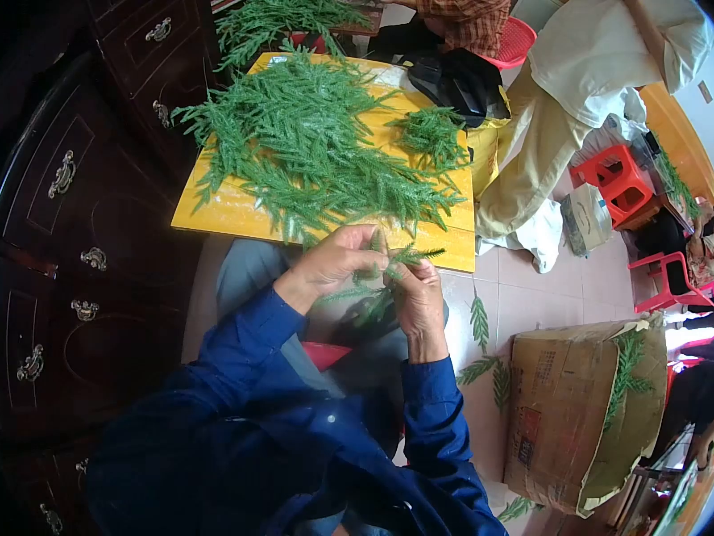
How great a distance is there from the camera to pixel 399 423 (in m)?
0.446

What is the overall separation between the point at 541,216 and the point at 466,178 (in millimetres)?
749

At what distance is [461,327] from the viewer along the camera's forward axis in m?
0.987

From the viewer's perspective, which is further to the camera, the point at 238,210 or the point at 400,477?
the point at 238,210

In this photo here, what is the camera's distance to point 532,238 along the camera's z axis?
1012 mm

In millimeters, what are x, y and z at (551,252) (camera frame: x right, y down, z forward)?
(914, -77, 1059)

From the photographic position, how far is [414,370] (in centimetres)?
36.1

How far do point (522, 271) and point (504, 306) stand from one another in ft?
0.679

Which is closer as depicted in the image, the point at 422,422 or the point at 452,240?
the point at 422,422

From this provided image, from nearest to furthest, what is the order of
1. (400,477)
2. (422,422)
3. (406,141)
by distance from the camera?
(400,477) → (422,422) → (406,141)

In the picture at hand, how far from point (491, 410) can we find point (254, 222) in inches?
43.16

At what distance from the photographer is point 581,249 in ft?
3.606

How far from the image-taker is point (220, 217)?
1.504ft

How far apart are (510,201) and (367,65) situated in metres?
0.668

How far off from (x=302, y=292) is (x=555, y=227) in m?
1.250

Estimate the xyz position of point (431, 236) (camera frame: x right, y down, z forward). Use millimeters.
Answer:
(138, -58, 497)

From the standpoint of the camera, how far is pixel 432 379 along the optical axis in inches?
13.89

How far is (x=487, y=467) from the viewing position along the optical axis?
0.869m

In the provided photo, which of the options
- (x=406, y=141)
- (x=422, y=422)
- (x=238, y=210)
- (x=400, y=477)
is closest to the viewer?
(x=400, y=477)

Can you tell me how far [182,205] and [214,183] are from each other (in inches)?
3.20

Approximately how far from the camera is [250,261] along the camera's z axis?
455 millimetres

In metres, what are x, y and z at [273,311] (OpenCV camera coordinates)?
(-0.104, 0.054, 0.331)

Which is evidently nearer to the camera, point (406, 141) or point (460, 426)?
point (460, 426)
